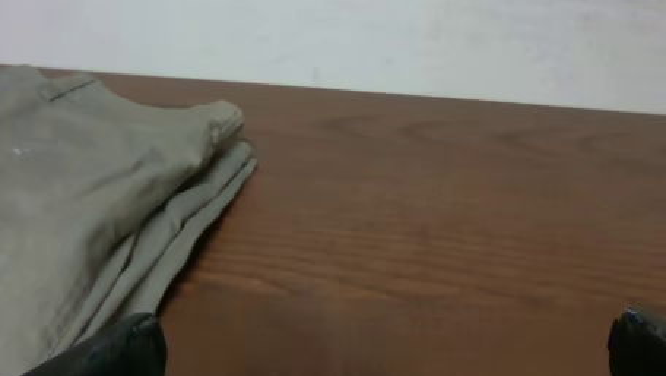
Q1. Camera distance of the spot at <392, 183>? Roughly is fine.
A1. 17 inches.

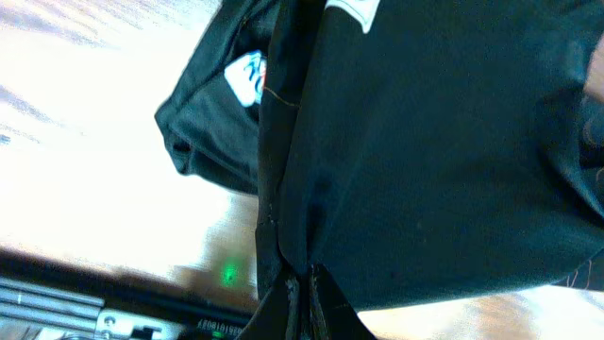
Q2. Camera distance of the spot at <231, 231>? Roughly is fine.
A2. 10 inches.

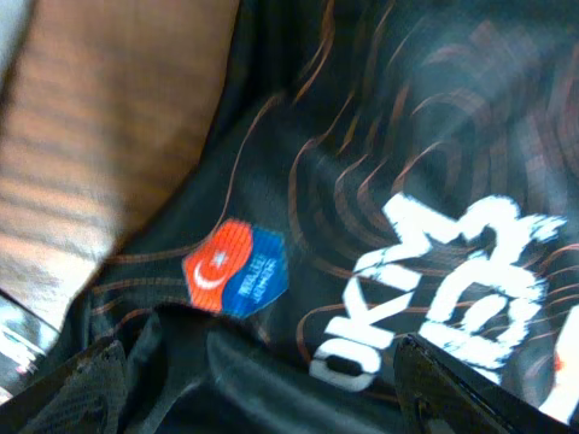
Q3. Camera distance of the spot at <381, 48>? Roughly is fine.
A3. 6 inches.

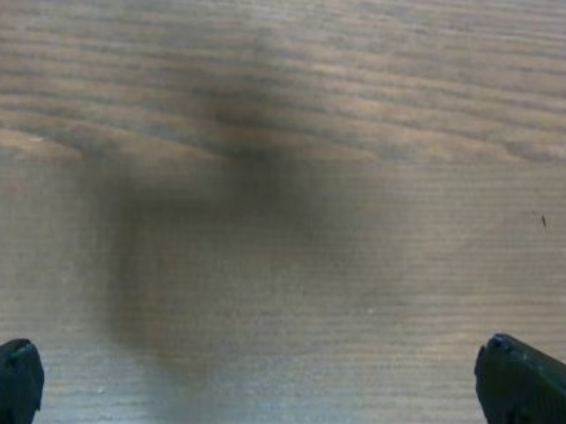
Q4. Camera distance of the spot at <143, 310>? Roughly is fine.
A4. 9 inches.

